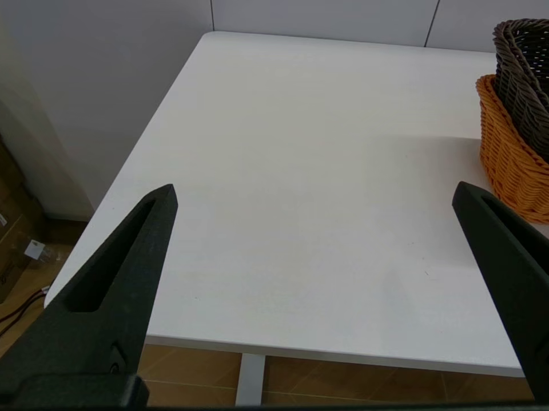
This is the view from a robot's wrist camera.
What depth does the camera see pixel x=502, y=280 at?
around 9.4 centimeters
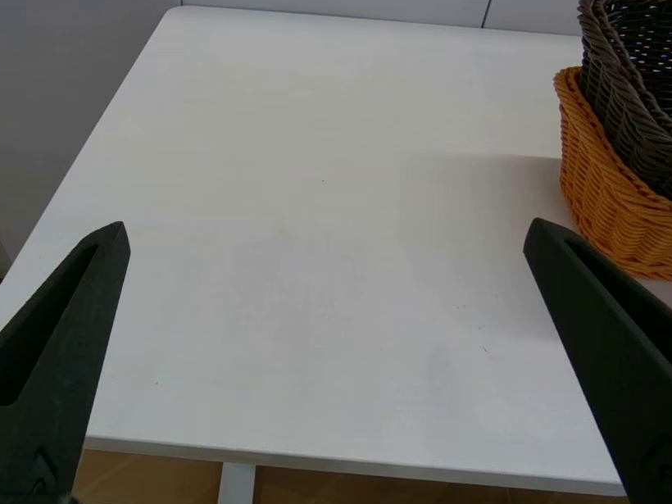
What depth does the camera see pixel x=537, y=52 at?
around 67.8 centimeters
